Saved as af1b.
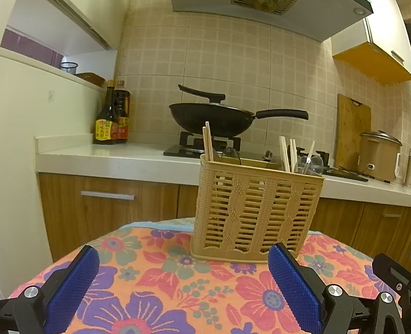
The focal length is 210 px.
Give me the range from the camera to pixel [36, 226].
approximately 43.3 cm
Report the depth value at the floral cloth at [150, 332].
approximately 15.1 cm
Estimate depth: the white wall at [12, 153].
approximately 33.9 cm
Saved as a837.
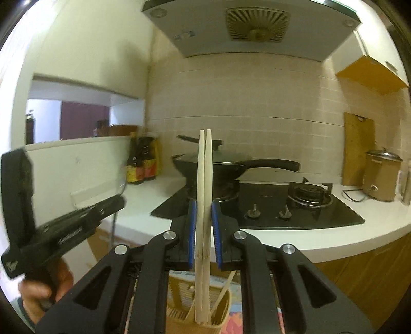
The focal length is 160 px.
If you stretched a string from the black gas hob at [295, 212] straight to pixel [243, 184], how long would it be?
approximately 35.2 cm
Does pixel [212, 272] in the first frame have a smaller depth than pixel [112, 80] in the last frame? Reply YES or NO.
YES
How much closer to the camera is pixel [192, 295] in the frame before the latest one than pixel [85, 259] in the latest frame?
25.4 cm
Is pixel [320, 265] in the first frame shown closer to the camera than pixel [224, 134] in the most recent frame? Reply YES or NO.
YES
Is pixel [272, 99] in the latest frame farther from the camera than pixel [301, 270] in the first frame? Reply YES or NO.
YES
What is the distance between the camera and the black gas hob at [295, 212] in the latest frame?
approximately 44.4 cm
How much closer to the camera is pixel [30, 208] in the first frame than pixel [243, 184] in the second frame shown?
36.3 cm
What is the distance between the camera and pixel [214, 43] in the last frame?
approximately 68.3 cm
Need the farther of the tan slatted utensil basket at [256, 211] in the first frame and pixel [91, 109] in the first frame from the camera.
pixel [91, 109] in the first frame
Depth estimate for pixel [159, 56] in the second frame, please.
approximately 86.4 cm
